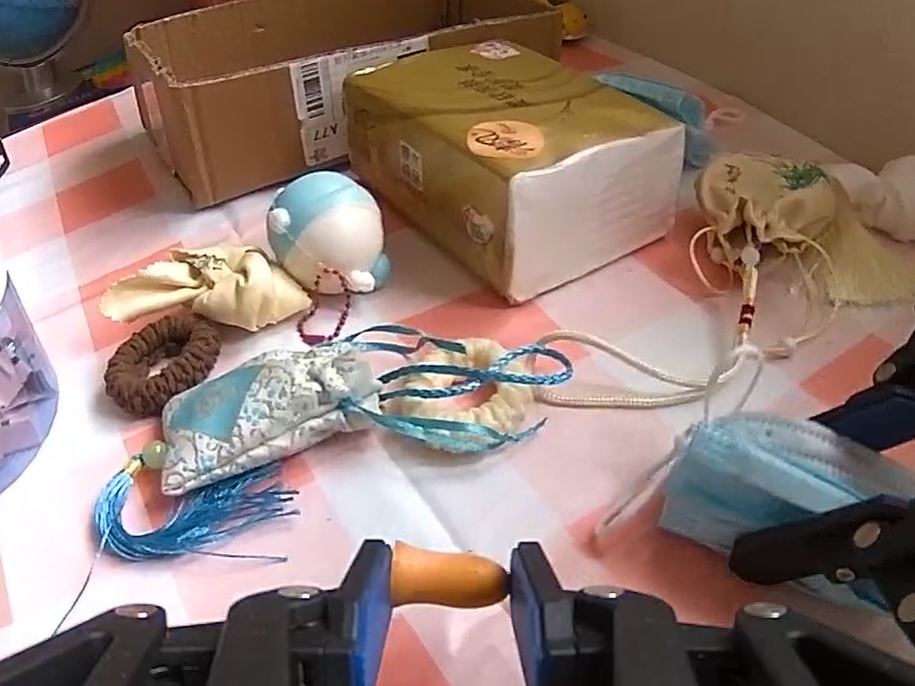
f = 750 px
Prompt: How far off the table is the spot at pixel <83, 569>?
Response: It's 0.0 cm up.

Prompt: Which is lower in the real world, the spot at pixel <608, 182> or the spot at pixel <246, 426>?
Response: It's the spot at pixel <246, 426>.

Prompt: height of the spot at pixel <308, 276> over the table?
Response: Its height is 1.8 cm.

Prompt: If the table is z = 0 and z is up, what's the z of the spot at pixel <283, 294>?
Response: Its height is 1.5 cm.

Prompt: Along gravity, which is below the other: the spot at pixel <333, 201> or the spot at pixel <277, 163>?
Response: It's the spot at pixel <277, 163>.

